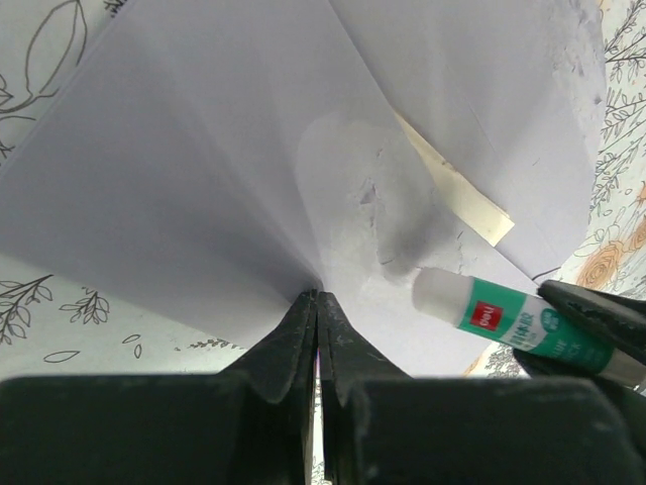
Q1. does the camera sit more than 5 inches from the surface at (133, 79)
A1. nope

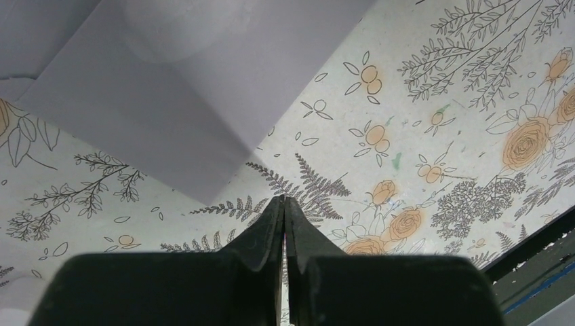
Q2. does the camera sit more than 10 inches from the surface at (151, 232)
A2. nope

